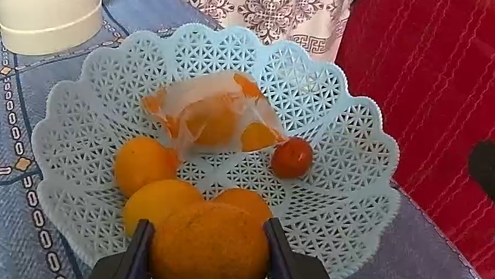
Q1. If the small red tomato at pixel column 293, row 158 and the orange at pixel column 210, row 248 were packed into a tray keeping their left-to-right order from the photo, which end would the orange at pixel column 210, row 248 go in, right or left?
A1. left

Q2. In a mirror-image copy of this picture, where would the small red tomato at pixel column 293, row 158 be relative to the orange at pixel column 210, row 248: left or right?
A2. left

